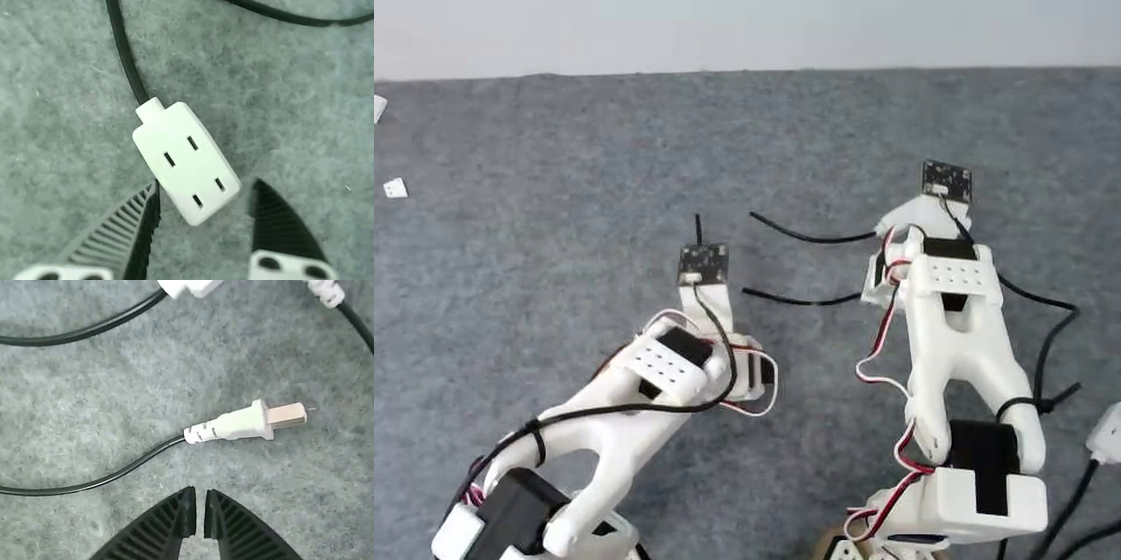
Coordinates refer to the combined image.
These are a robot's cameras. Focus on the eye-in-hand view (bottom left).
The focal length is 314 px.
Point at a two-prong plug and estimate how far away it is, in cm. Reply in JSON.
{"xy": [236, 425], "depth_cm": 13.2}
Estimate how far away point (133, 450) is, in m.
0.155
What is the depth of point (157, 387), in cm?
14.9
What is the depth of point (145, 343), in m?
0.146
